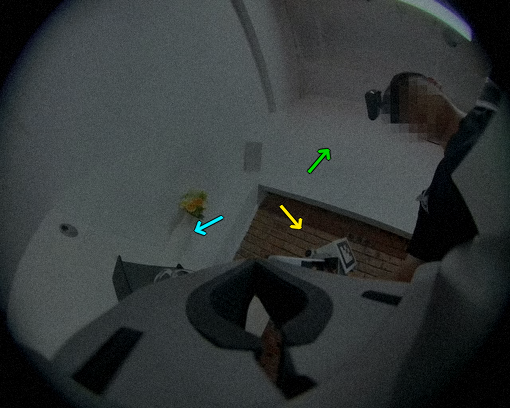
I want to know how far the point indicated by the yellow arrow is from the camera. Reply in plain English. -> Seen from the camera, the point indicated by the yellow arrow lies at a depth of 818 mm.
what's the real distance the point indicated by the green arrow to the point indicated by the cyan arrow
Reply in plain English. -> A string stretched from the point indicated by the green arrow to the point indicated by the cyan arrow would measure 1123 mm.
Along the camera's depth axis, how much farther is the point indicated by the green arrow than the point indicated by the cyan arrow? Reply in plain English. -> Subtracting the depth of the point indicated by the cyan arrow from that of the point indicated by the green arrow gives 145 mm.
